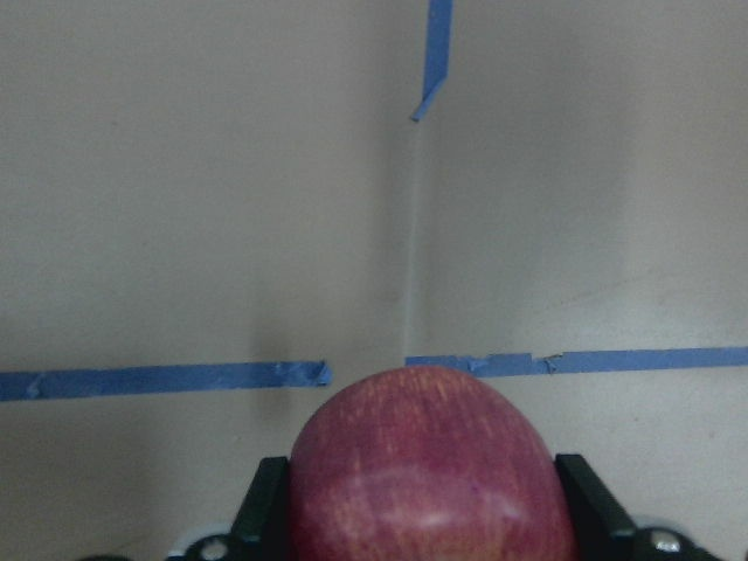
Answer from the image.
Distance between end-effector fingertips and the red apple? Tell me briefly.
1.4 inches, roughly.
